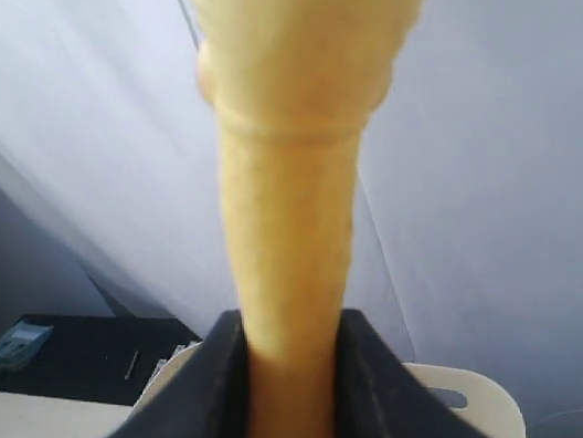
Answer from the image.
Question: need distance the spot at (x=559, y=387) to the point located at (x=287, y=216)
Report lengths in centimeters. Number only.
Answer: 70.5

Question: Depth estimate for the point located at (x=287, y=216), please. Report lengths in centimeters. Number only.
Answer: 8.4

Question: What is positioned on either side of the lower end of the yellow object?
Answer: A blurry dark gripper finger is on each side of its lower end.

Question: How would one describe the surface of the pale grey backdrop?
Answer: It is plain, with a few thin crease-like or seam-like lines running across it.

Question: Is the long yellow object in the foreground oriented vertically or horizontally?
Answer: Vertically

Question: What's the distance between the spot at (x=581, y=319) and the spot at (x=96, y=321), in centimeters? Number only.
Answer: 100.2

